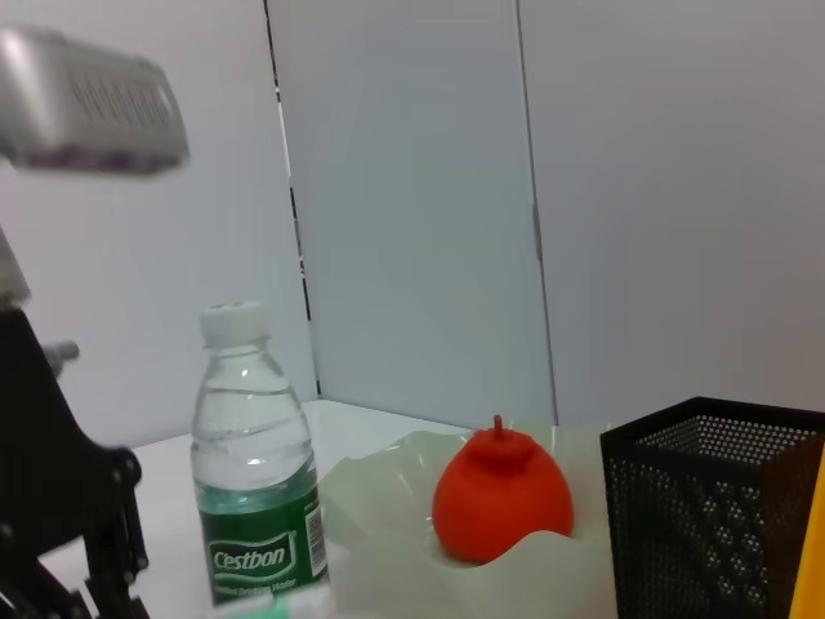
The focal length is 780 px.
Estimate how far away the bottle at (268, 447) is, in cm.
38.0
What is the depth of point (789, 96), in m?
0.478
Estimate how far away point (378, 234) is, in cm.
84.0
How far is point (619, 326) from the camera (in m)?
0.608
